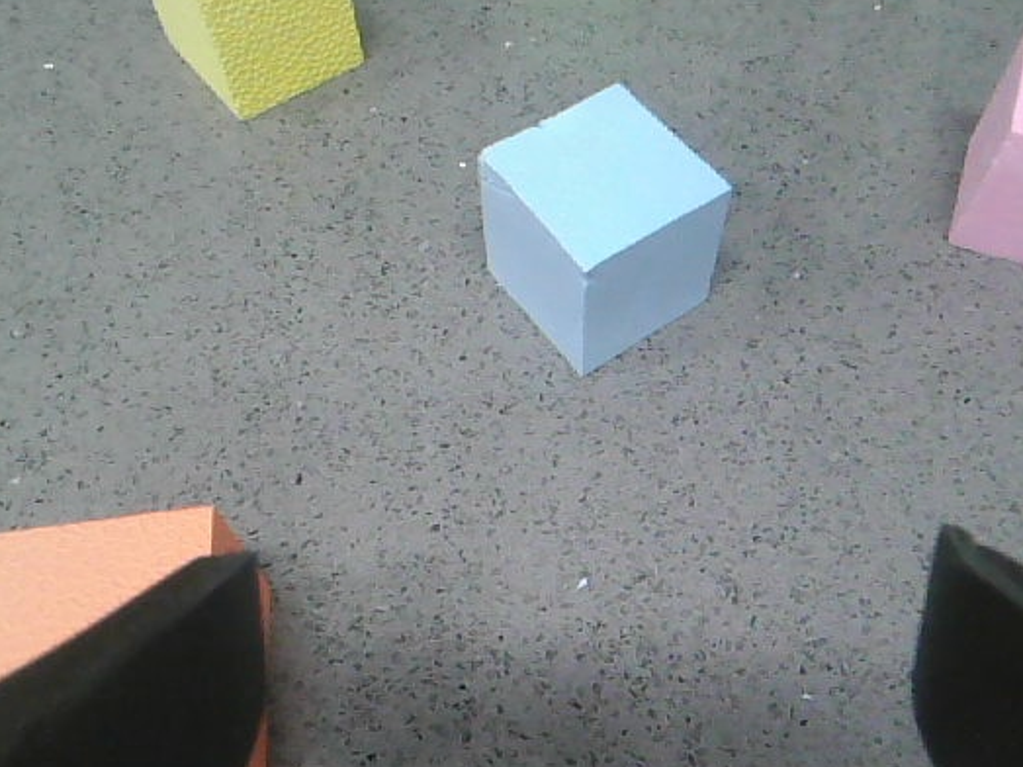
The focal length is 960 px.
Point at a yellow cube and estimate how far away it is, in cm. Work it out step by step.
Location: (265, 30)
Endpoints: (171, 41), (358, 41)
Size in the image = 358 - 171 = 187 px
True size ~ 7.7 cm
Distance from the camera = focal length * true size / size in the image = 960 * 7.7 / 187 = 39.5 cm
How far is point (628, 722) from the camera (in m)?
0.28
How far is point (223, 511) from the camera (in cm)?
30.7
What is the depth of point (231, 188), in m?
0.38
